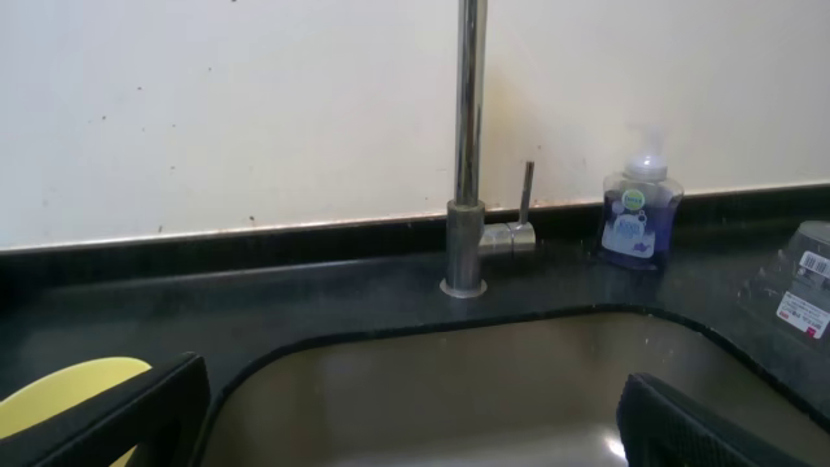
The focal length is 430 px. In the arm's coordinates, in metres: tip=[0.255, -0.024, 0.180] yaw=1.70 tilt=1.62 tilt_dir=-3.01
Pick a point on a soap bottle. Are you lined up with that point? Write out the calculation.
Soap bottle: at (641, 213)
Where the gripper would land if lowered straight down: below the image
Gap right in the image: about 0.230 m
Gap up in the image: about 0.355 m
Image right, in the arm's axes = (cos(yaw), sin(yaw)) = (cos(1.70), sin(1.70)) = (-0.129, 0.992)
Image up, in the arm's axes = (-sin(yaw), cos(yaw)) = (-0.992, -0.129)
Move = gap right * image right + gap up * image up = 0.230 * (-0.129, 0.992) + 0.355 * (-0.992, -0.129) = (-0.382, 0.182) m
New position = tip + move = (0.255, -0.024) + (-0.382, 0.182) = (-0.127, 0.158) m
Length of the move = sqrt((-0.382)^2 + 0.182^2) = 0.423 m
Lined up (within 0.02 m)? 0.423 >= 0.02, so no
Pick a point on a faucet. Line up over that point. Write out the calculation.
Faucet: at (463, 155)
Where the gripper would land if lowered straight down: below the image
Gap right in the image: about 0.036 m
Gap up in the image: about 0.294 m
Image right, in the arm's axes = (cos(yaw), sin(yaw)) = (cos(1.70), sin(1.70)) = (-0.129, 0.992)
Image up, in the arm's axes = (-sin(yaw), cos(yaw)) = (-0.992, -0.129)
Move = gap right * image right + gap up * image up = 0.036 * (-0.129, 0.992) + 0.294 * (-0.992, -0.129) = (-0.296, -0.002) m
New position = tip + move = (0.255, -0.024) + (-0.296, -0.002) = (-0.041, -0.026) m
Length of the move = sqrt((-0.296)^2 + (-0.002)^2) = 0.296 m
Lined up before moving (within 0.02 m)? 0.296 >= 0.02, so no
